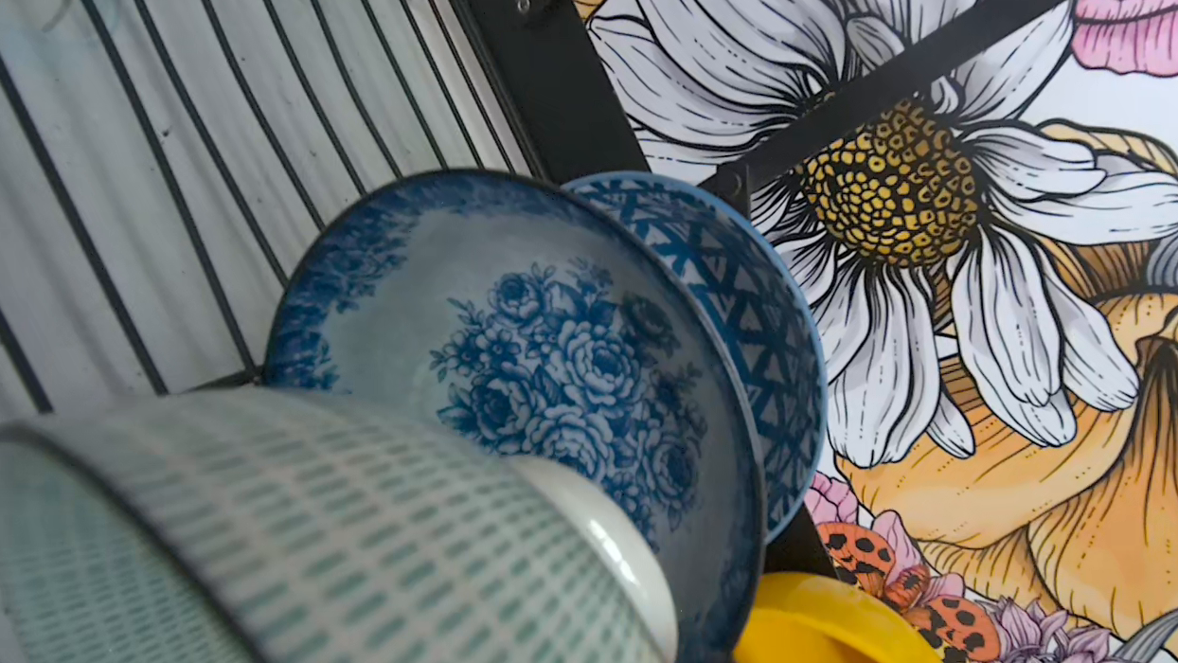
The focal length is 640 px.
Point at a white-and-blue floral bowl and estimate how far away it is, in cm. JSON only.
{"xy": [709, 245], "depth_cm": 17.1}
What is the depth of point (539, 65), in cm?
25.1
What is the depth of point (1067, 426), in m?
0.35
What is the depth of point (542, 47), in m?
0.25
